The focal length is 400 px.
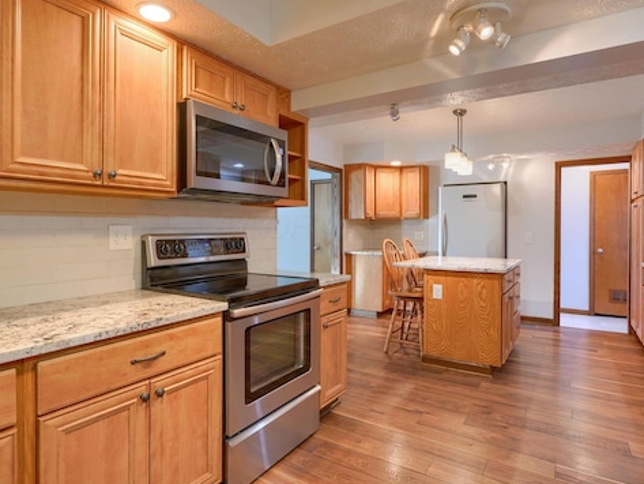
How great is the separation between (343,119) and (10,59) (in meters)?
2.80

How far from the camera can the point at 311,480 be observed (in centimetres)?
192

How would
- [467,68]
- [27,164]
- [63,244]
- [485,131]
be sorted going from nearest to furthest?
[27,164] → [63,244] → [467,68] → [485,131]

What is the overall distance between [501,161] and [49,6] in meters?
4.98

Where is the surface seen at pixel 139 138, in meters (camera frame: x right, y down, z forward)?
(-0.80, -0.46, 1.70)

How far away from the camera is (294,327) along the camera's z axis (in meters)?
2.13

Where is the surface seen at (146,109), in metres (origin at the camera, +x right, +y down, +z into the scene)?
(-0.79, -0.59, 1.72)

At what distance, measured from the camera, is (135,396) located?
54.0 inches

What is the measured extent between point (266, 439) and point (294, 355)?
0.42 meters

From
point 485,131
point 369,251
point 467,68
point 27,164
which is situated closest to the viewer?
point 27,164

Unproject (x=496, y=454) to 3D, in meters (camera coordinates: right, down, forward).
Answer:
(0.90, 1.10, 2.17)

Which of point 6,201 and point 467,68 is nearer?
point 6,201

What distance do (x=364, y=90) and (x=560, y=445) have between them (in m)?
2.26

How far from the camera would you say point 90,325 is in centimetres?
130

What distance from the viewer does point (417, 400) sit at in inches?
111

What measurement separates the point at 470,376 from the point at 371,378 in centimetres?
79

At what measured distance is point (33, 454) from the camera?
1127mm

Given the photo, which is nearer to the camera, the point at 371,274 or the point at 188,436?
the point at 188,436

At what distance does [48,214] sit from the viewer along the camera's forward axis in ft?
5.41

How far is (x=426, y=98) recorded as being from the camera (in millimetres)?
2455

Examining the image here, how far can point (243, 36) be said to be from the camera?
6.02 feet

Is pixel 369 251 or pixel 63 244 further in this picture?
pixel 369 251

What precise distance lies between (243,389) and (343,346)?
101 centimetres
